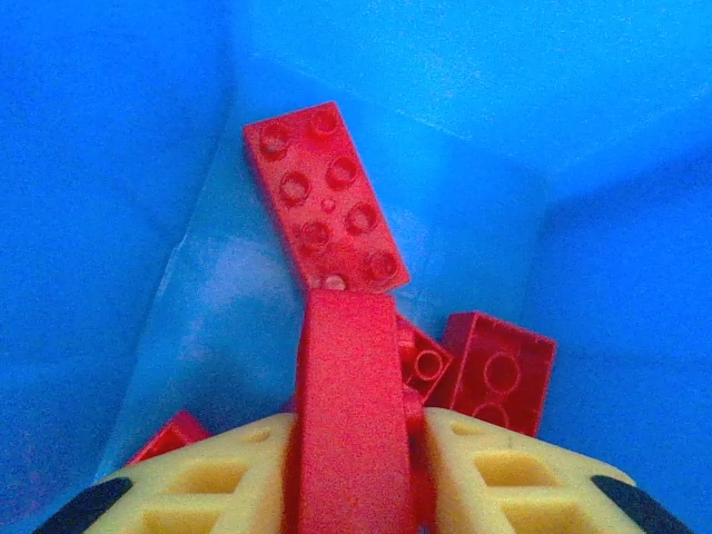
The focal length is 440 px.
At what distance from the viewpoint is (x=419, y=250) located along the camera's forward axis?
161 millimetres

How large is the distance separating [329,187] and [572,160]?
0.09 meters

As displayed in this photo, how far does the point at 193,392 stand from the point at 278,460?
7.6cm

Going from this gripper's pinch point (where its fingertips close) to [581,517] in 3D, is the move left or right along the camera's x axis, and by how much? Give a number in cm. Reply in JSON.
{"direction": "right", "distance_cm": 2.9}

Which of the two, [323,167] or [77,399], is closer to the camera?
[77,399]

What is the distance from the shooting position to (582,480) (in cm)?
6.2

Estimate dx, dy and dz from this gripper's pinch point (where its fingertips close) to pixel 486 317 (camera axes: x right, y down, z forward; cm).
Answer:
(4.0, -1.9, 4.5)

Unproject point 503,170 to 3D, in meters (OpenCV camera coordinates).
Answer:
(0.058, -0.038, 0.171)

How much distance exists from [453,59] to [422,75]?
0.01 metres

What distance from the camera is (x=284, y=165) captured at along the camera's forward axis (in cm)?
13.7

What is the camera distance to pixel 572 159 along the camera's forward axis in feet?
0.52

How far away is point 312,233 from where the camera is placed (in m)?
0.14

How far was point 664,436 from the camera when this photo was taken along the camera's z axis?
4.05 inches

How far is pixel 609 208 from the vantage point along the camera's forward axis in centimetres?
14.2

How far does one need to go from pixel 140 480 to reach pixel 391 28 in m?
0.13

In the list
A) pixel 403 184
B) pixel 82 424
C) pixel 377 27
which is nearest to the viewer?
pixel 82 424

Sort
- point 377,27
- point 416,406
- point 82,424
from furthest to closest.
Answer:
point 377,27 → point 82,424 → point 416,406

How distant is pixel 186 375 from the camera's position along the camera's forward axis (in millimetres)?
136

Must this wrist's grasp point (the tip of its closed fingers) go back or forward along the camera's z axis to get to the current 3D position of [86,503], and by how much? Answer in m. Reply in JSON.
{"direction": "back", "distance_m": 0.035}

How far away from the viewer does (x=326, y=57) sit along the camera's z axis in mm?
149

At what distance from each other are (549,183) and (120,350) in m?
0.16

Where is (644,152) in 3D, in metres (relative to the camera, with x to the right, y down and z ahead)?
(0.089, -0.036, 0.134)

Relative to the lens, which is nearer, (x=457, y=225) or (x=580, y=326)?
(x=580, y=326)

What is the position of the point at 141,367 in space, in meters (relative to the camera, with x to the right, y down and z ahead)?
(-0.067, 0.031, 0.133)

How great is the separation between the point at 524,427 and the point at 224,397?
96 millimetres

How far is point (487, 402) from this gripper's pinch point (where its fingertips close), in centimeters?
6.2
